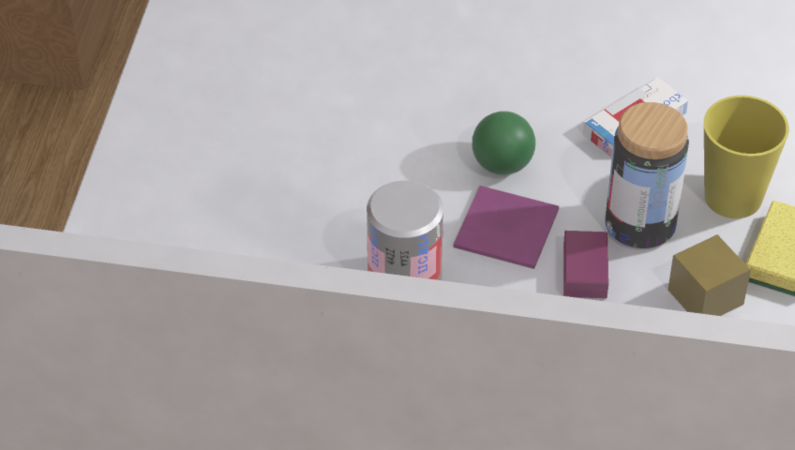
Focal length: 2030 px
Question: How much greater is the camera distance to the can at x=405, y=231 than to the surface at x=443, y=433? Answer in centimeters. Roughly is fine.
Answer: 59 centimeters

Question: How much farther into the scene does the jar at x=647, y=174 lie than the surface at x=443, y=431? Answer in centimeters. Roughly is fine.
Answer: 64 centimeters

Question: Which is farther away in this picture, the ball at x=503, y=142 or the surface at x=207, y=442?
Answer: the ball at x=503, y=142

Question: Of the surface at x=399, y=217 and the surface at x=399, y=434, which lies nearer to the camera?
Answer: the surface at x=399, y=434

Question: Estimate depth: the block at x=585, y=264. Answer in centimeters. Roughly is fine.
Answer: 202 centimeters

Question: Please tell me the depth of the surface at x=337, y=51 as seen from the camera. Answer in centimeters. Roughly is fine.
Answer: 226 centimeters

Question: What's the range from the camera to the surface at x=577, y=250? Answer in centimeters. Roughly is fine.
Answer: 203 centimeters

